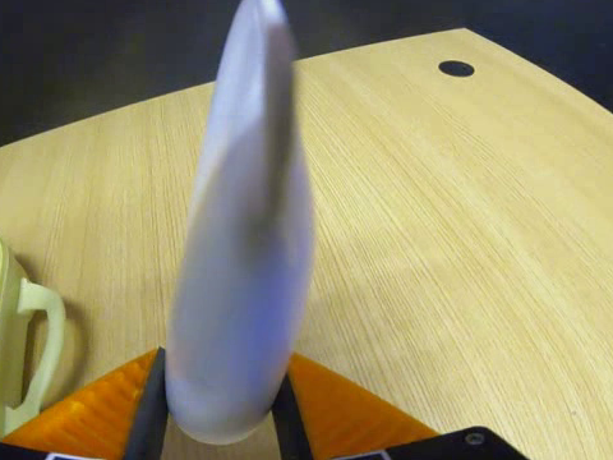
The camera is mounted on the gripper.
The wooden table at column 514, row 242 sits 34.8 cm from the camera.
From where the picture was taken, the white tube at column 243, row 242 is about 9.4 cm away.
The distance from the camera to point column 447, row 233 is 36.1 cm.
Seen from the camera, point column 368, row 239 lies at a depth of 36.3 cm.
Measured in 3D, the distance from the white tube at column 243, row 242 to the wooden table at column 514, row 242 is 33.0 cm.
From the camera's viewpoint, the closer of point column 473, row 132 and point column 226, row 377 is point column 226, row 377.
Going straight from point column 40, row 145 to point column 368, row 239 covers 47.6 cm.
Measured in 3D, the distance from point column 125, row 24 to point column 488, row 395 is 57.8 cm.
